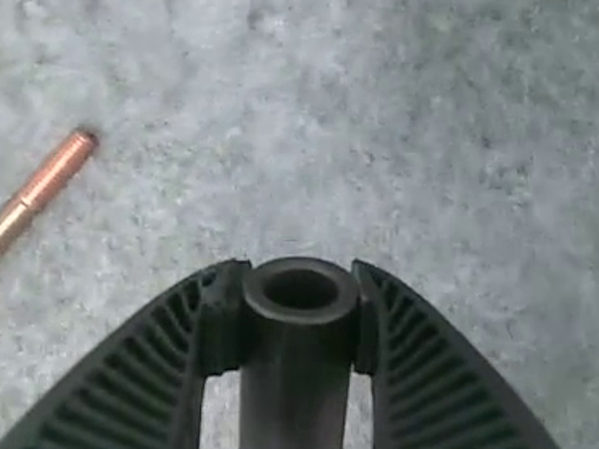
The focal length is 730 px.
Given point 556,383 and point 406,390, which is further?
point 556,383

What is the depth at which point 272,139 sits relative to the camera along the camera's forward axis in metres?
0.225

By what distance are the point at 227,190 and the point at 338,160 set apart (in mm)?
37

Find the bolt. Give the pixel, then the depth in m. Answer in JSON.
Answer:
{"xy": [10, 226], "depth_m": 0.239}

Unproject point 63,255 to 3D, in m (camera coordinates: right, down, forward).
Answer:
(-0.077, 0.010, 0.244)

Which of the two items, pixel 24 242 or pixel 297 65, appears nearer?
pixel 297 65

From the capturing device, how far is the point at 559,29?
0.663 feet

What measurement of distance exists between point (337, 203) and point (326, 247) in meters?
0.013

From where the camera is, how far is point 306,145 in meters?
0.222

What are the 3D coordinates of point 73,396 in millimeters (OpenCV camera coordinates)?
(-29, 22, 96)

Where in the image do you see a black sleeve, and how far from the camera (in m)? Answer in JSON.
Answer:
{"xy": [297, 382], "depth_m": 0.124}

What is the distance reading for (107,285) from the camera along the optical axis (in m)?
0.241

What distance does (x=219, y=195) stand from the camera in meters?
0.230

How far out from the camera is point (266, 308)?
0.394ft

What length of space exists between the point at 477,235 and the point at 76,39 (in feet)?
0.475

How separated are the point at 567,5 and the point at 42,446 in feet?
0.583

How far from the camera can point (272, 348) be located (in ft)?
0.397

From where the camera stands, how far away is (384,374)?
0.106 m

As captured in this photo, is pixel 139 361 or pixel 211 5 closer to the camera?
pixel 139 361
